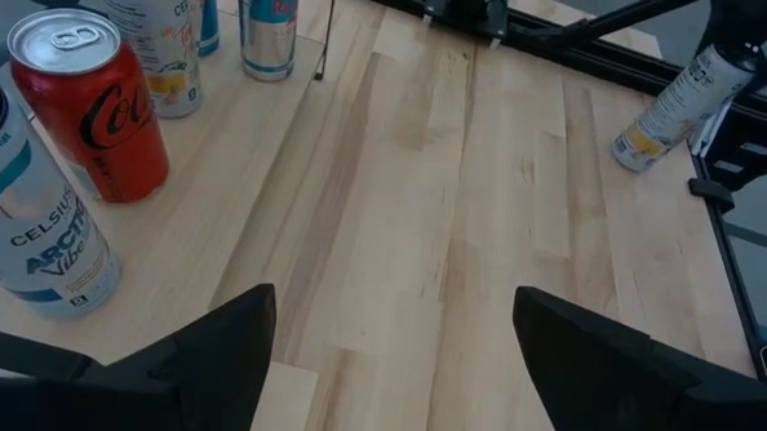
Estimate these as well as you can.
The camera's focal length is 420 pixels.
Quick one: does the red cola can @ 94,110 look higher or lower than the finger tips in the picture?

higher

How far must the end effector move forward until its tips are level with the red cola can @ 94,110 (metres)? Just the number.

0.159

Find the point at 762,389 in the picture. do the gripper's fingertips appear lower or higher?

higher

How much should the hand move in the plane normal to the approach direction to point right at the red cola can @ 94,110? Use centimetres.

left: 17.3; up: 4.2

